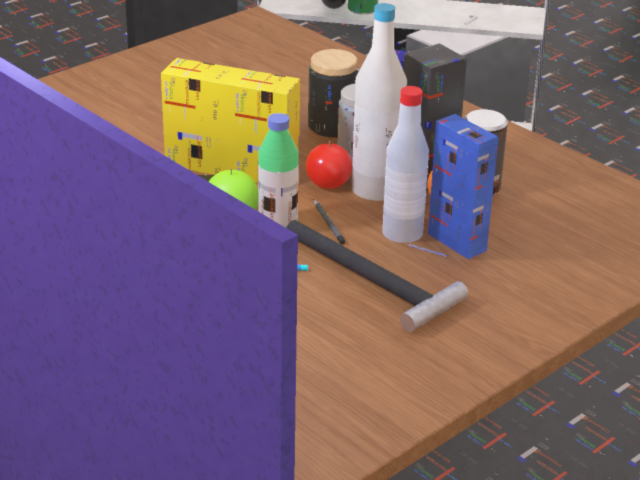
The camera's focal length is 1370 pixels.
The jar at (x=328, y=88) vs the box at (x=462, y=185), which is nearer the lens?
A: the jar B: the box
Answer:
B
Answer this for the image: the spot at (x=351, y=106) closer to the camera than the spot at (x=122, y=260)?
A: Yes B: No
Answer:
B
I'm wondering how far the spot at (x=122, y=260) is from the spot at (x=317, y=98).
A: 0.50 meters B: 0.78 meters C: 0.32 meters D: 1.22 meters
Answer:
B
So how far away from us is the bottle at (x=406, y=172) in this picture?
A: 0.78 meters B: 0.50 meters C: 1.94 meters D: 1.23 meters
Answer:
C
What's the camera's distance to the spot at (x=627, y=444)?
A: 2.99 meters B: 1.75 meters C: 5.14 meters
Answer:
A
